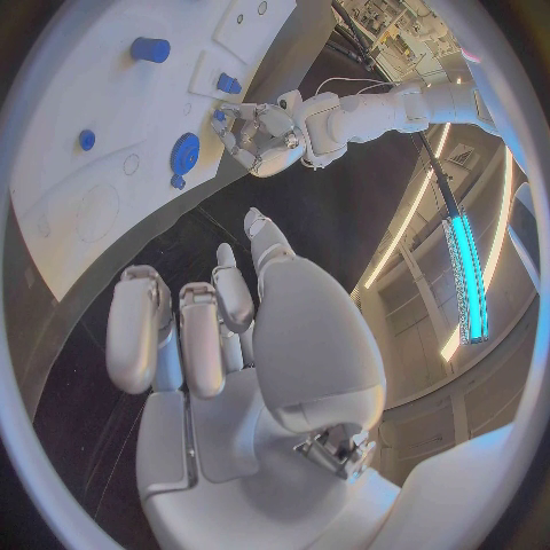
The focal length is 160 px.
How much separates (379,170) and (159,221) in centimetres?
116.3

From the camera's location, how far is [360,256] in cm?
100.9

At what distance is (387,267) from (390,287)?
321mm

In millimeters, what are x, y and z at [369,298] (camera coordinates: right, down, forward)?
(1537, 299, 2082)

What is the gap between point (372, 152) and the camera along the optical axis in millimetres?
730

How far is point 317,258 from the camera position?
3.351 feet

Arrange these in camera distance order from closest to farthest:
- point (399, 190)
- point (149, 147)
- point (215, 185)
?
point (149, 147) < point (215, 185) < point (399, 190)

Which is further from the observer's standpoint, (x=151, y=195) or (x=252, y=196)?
(x=252, y=196)

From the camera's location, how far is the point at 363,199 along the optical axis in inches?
33.88

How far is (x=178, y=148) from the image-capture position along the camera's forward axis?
18.5cm

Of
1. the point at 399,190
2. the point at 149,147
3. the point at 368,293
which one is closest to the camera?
the point at 149,147

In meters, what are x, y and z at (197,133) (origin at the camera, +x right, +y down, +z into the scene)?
(-0.127, -0.200, 0.214)

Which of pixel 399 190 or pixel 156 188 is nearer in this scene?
pixel 156 188

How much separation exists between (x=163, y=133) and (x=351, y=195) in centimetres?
100.0

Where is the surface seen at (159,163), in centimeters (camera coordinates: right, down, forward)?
(-16.6, -13.4, 17.7)

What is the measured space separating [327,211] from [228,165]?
67.1 cm

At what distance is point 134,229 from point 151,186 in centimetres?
6.8

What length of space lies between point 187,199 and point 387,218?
3.965ft

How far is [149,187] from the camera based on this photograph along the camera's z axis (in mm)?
183

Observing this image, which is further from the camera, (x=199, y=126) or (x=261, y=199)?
(x=261, y=199)

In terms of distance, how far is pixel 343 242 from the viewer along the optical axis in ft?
3.208

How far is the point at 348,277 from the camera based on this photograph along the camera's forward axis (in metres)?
1.075

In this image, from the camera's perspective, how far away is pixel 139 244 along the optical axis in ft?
0.752
